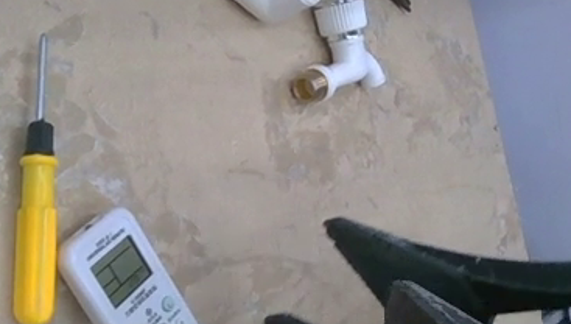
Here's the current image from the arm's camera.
1. Less than 20 cm between the lens and the surface at (159, 190)? (Y/N)
N
2. Less than 30 cm between the lens and the surface at (143, 175)? (Y/N)
N
3. Less than 40 cm between the lens and the surface at (540, 158)? (Y/N)
N
